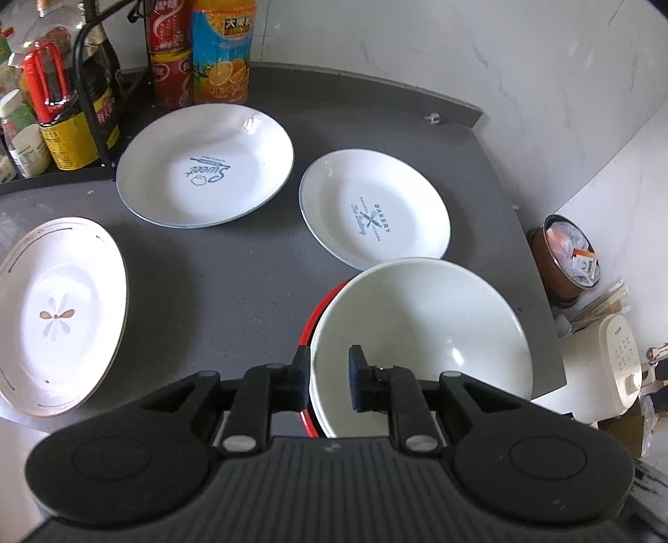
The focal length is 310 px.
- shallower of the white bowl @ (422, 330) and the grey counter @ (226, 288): the white bowl
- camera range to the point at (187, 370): 0.240 m
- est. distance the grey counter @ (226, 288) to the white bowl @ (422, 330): 0.179 m
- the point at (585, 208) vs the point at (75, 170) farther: the point at (585, 208)
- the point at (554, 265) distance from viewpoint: 0.609 m
